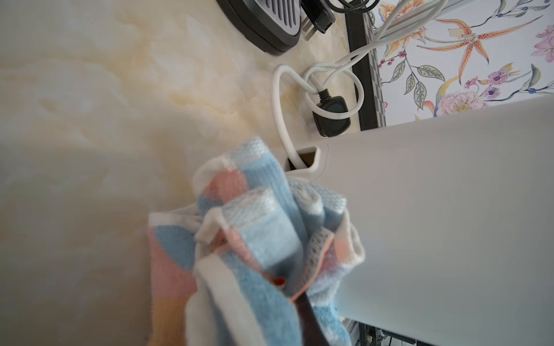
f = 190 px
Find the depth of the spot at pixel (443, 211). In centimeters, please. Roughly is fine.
8 cm
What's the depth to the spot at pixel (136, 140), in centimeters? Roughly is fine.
10 cm
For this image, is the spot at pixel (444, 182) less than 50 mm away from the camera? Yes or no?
no
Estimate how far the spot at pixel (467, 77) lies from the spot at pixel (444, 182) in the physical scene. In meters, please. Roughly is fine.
0.76 m
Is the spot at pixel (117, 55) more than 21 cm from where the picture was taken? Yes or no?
no
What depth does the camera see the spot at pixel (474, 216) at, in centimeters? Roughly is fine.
8 cm
